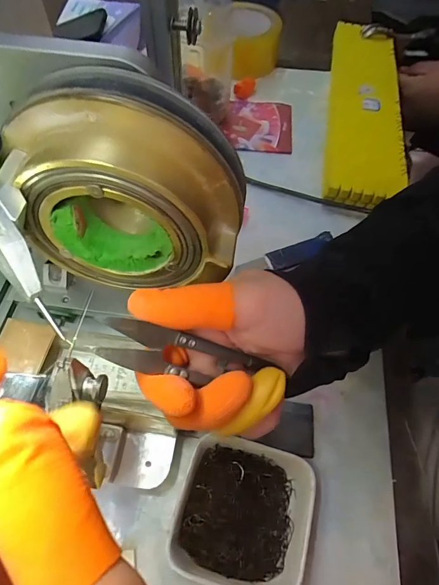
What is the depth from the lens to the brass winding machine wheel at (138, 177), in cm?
18.6
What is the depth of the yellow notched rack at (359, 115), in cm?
45.6
